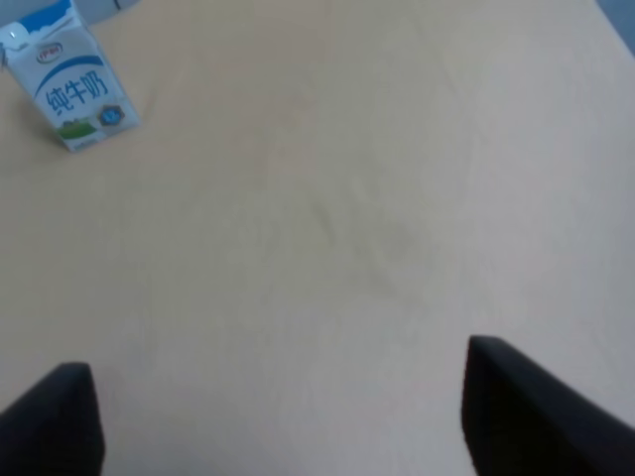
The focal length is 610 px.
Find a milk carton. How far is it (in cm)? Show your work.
Pixel: (71, 84)
Endpoints: (31, 97), (105, 55)
Size in pixels = sqrt((105 - 31)^2 + (97 - 55)^2) = 85 px
Physical size: about 6.3 cm
Distance = focal length * physical size / size in pixels = 610 * 6.3 / 85 = 45.2 cm
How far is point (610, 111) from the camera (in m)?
0.459
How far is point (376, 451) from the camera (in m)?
0.363
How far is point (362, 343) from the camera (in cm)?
39.6
